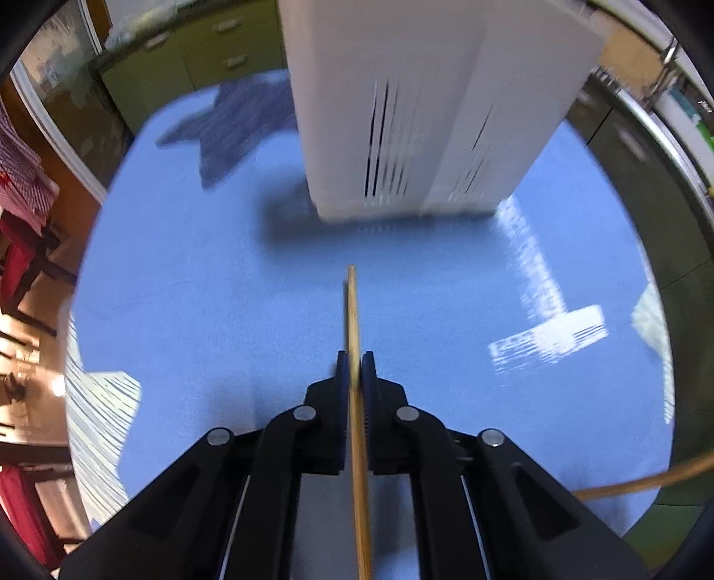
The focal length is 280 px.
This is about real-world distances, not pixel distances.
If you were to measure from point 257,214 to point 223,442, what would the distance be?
14.6cm

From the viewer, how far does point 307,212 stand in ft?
0.563

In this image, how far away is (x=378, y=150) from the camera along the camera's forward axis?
0.115 m

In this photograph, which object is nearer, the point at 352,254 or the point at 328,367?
the point at 328,367

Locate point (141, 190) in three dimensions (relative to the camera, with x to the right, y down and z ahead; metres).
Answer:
(-0.196, -0.095, 0.184)

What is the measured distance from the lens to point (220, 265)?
157mm

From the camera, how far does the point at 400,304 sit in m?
0.151

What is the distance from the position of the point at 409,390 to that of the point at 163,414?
14.4cm

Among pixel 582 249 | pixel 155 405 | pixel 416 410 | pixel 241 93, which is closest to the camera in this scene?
pixel 416 410

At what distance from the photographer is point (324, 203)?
0.151m

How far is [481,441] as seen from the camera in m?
0.064

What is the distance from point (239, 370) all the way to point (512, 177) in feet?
0.644

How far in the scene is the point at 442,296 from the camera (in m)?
0.153

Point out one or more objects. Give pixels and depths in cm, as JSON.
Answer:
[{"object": "white slotted utensil caddy", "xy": [415, 112], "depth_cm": 9.4}, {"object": "wooden chopstick", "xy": [354, 312], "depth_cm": 14.4}]

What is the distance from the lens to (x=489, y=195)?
0.511ft

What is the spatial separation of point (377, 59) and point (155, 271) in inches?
7.15

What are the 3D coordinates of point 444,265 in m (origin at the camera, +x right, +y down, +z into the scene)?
(0.055, -0.017, 0.161)

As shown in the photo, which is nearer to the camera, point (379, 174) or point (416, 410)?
point (416, 410)
